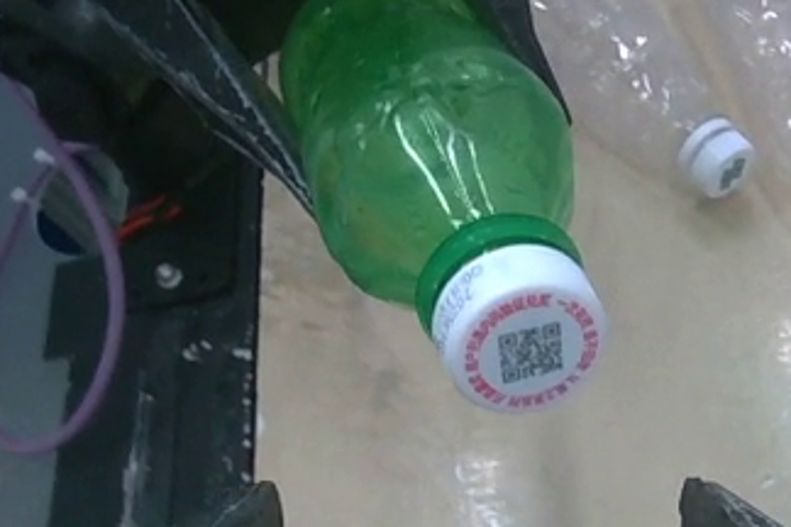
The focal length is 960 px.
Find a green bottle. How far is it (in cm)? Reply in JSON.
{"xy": [430, 135], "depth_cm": 19.0}
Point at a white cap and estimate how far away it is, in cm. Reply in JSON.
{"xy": [518, 330], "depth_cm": 16.4}
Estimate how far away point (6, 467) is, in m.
0.507
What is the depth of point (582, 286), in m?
0.164
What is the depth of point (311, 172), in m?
0.221
